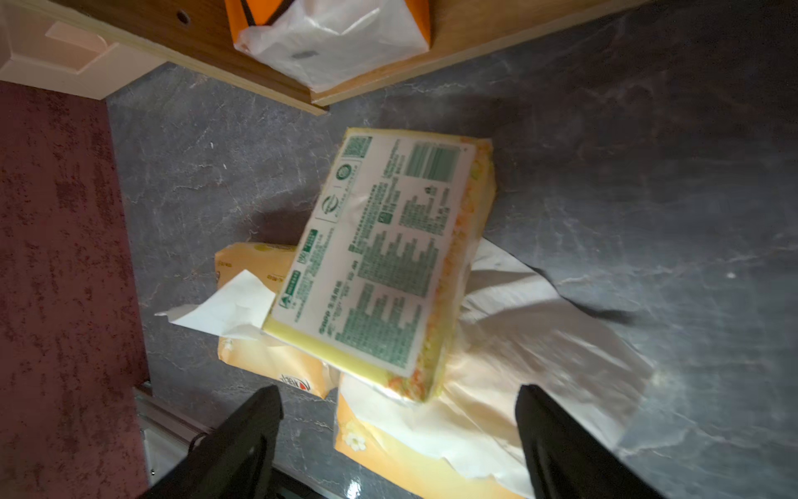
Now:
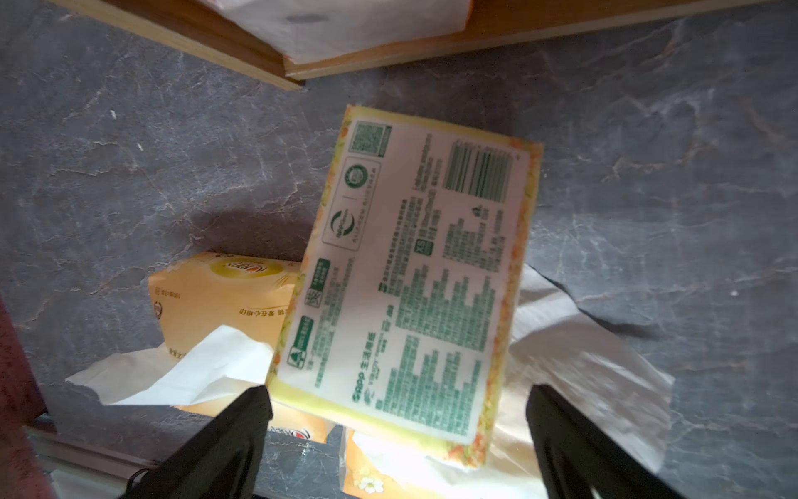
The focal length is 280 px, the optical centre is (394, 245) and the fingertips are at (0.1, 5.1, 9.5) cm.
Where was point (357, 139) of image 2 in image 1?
[348, 147]
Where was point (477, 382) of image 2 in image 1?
[418, 323]
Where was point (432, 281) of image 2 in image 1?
[388, 242]
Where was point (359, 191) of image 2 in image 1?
[344, 181]
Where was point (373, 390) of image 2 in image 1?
[334, 324]
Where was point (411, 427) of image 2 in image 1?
[360, 356]
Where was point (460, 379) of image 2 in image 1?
[403, 320]
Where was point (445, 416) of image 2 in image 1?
[388, 349]
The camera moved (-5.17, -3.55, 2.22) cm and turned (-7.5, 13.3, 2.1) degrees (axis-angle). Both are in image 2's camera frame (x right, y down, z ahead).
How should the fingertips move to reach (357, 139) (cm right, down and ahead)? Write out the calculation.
Same point in image 1: (348, 147)
Lens distortion: small
Corrected for the turn = (348, 147) rotated by (7.5, -13.3, -2.1) degrees = (267, 98)
Shift in x = 267 - 357 = -90 px
Pixels from centre = 267 - 394 = -127 px
Depth = (focal length · move right - pixels from centre · move ahead) / shift = (280 · (-5.17) - (-127) · 2.22) / (-90) = (-1447.6 - (-281.94)) / (-90) = -1165.66 / (-90) = 13.0 cm
Right of the camera ≈ -1.7 cm
Down from the camera ≈ -4.6 cm
From the fingertips = (right, down, depth) - fingertips = (-1.7, -4.6, 13.0) - (0.1, 5.1, 9.5) = (-1.8, -9.7, 3.5) cm
Between the fingers? no
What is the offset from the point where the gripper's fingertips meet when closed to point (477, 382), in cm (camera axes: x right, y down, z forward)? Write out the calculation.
Same point in image 1: (418, 323)
Lens distortion: small
Corrected for the turn = (418, 323) rotated by (7.5, -13.3, -2.1) degrees = (355, 285)
Shift in x = 355 - 477 = -122 px
Pixels from centre = 355 - 394 = -39 px
Depth = (focal length · move right - pixels from centre · move ahead) / shift = (280 · (-5.17) - (-39) · 2.22) / (-122) = (-1447.6 - (-86.58)) / (-122) = -1361.02 / (-122) = 11.2 cm
Right of the camera ≈ 3.3 cm
Down from the camera ≈ 5.1 cm
From the fingertips = (right, down, depth) - fingertips = (3.3, 5.1, 11.2) - (0.1, 5.1, 9.5) = (3.2, 0.0, 1.7) cm
Between the fingers? maybe
